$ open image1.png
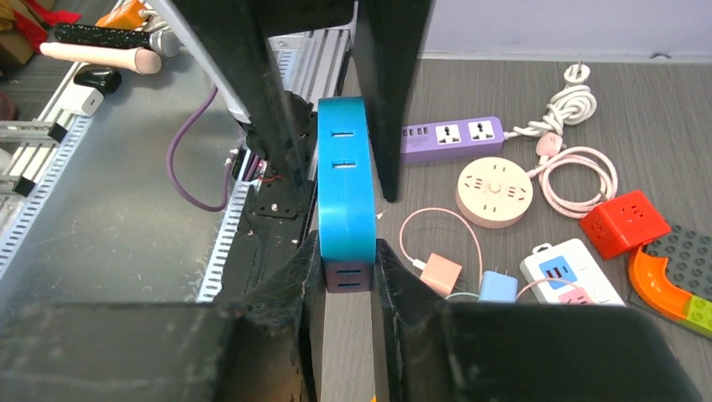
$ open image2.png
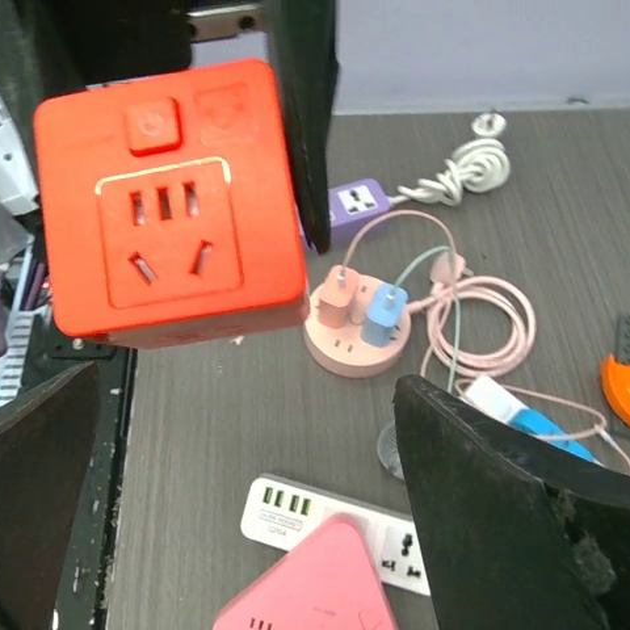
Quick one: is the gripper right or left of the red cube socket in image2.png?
Right.
